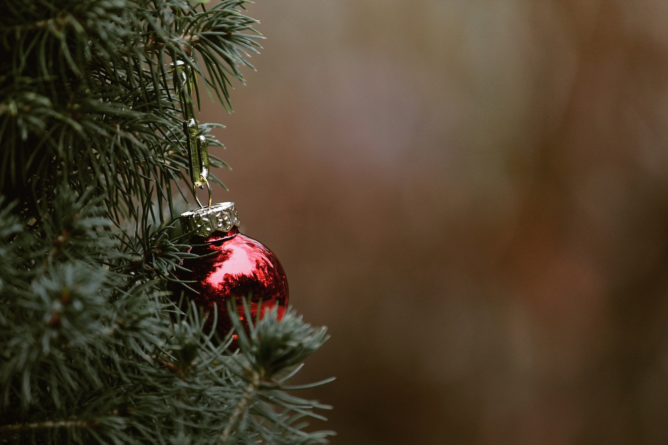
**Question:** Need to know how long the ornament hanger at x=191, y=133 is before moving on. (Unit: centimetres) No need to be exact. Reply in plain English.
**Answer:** Somewhere around 5 centimeters.

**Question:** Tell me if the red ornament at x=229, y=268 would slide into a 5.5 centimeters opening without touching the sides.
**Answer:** yes

